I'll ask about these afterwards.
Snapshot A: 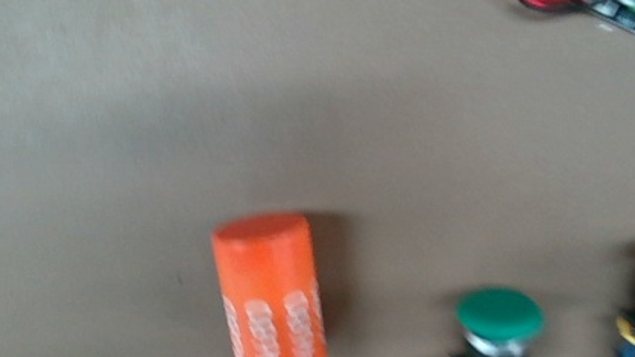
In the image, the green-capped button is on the right.
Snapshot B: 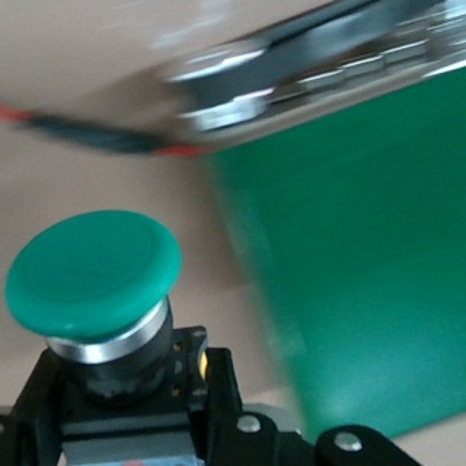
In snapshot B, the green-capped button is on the left.
